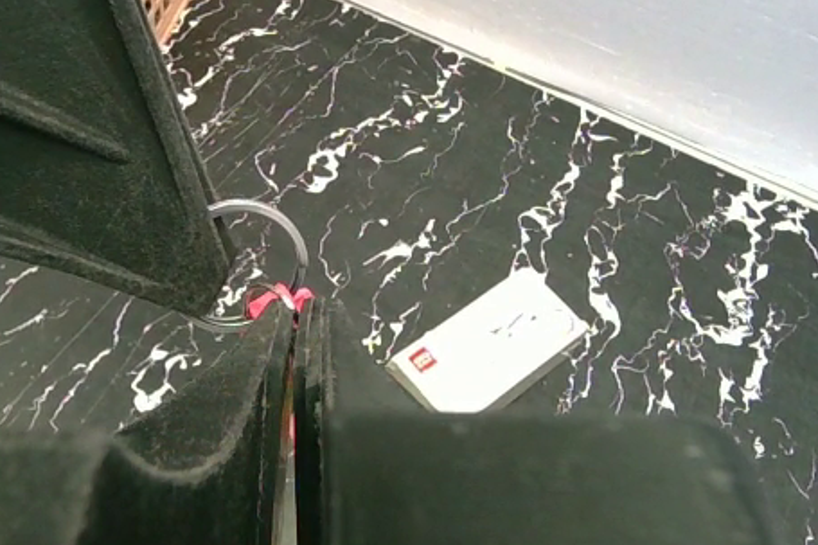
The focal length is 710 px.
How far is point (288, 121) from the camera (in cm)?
54.5
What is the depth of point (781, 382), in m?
0.444
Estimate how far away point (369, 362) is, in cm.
10.3
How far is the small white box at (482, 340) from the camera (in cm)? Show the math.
True span ≈ 5.7 cm
Edge pixels: (461, 309), (518, 392)
Span in the image = √((518 - 461)² + (392 - 309)²) = 101 px
Depth = focal length × true span / span in the image = 710 × 5.7 / 101 = 40.1 cm
